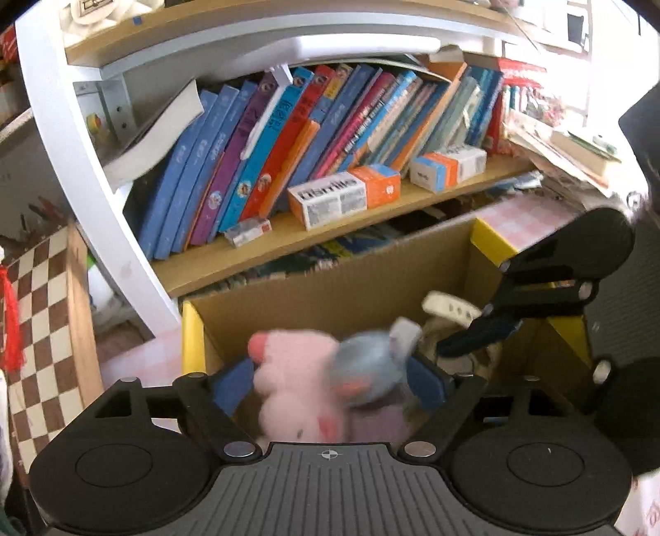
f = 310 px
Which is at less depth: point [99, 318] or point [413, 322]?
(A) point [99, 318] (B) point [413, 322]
(B) point [413, 322]
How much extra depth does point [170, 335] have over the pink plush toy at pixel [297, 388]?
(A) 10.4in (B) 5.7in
(B) 5.7in
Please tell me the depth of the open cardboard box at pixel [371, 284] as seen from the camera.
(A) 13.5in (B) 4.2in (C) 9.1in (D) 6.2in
(C) 9.1in
